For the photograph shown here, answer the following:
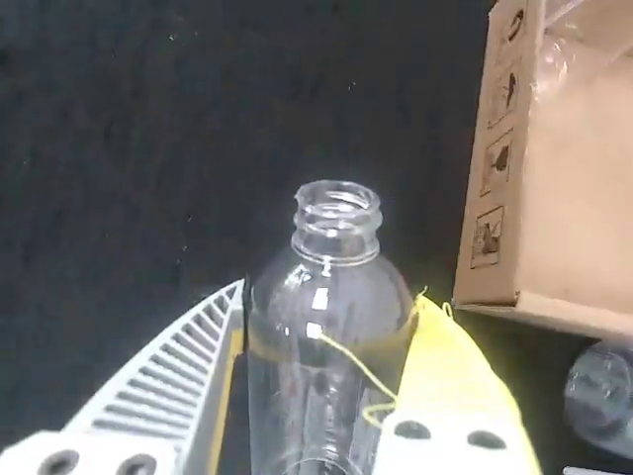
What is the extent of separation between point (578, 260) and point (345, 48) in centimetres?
15.1

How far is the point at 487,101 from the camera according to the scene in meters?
0.213

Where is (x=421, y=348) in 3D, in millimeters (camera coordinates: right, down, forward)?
(27, 27, 104)

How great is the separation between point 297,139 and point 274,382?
0.128 meters

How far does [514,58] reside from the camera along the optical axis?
19.2 cm

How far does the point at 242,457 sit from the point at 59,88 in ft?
0.600

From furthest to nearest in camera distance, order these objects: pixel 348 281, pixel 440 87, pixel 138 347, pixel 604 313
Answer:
1. pixel 440 87
2. pixel 138 347
3. pixel 604 313
4. pixel 348 281

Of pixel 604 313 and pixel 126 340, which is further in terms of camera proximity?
pixel 126 340

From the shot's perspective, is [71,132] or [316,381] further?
[71,132]

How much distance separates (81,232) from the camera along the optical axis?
0.197m

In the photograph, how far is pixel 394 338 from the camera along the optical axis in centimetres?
10.7

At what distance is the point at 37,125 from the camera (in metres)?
0.205

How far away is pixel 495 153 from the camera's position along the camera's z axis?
191 mm

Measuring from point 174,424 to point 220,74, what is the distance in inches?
6.85

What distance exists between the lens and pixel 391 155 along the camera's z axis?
0.703 ft

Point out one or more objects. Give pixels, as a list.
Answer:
- uncapped bottle [336,228]

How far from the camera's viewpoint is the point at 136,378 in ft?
0.299

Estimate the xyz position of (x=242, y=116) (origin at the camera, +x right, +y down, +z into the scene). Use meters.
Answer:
(-0.029, -0.054, 0.213)
